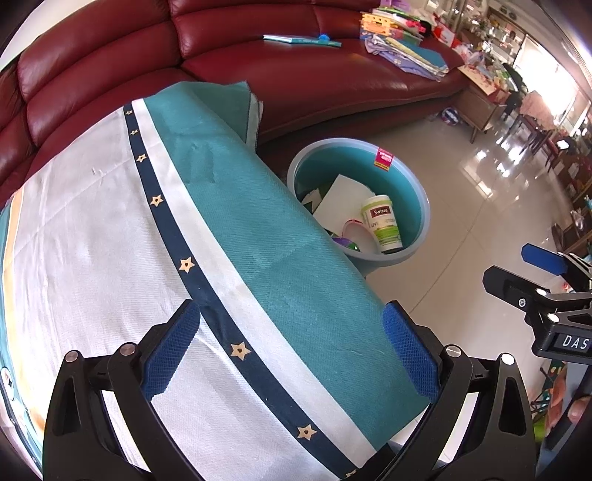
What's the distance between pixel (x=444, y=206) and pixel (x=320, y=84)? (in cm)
79.1

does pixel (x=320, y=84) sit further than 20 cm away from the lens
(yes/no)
yes

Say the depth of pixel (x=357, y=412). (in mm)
145

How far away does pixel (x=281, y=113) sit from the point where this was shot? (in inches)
19.0

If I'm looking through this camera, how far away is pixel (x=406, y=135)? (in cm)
110.0

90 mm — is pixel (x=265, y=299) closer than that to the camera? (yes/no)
no

